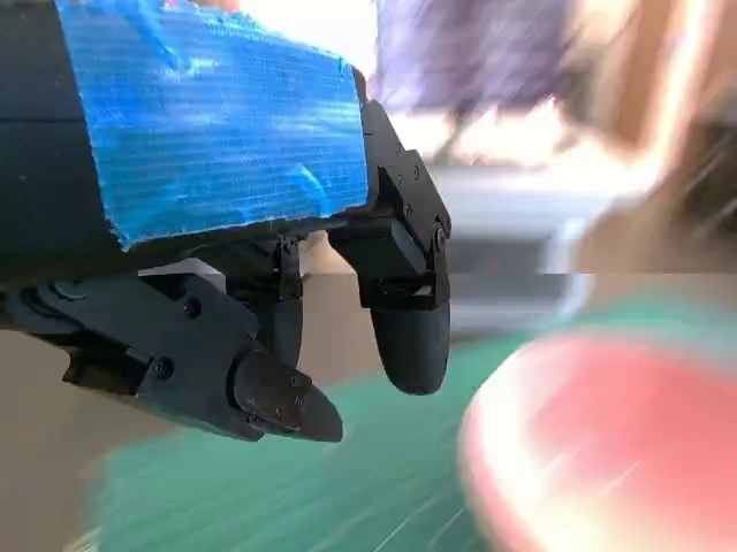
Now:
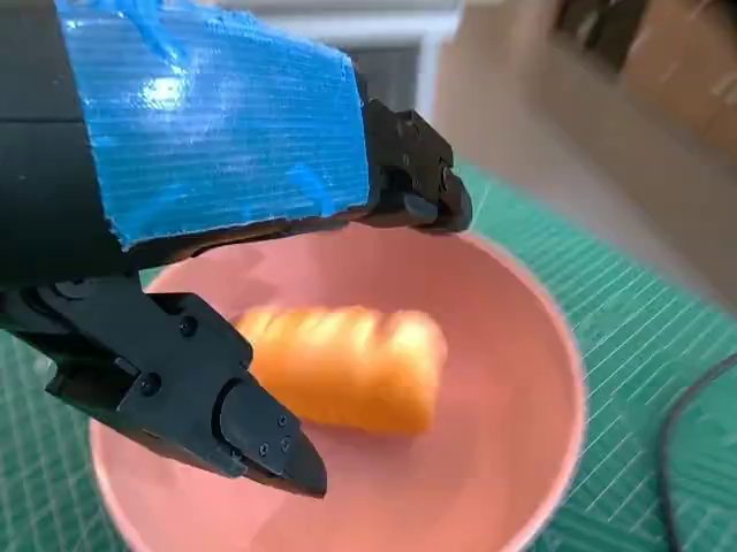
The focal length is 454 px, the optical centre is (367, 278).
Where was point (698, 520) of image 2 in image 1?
out of view
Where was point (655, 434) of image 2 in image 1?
out of view
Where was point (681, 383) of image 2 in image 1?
out of view
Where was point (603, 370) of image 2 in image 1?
out of view
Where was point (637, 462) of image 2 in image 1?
out of view
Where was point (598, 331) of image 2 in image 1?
out of view
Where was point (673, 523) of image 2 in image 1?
out of view
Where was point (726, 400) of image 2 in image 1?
out of view
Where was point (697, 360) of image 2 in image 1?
out of view
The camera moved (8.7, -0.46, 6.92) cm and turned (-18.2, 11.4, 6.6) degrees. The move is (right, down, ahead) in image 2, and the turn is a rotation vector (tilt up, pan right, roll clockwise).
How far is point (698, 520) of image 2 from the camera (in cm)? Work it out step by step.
Match in image 1: out of view, so can't triangulate
Depth by eye ≈ 23.5 cm
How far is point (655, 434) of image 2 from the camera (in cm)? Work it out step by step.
Match in image 1: out of view, so can't triangulate
Depth by eye ≈ 27.4 cm
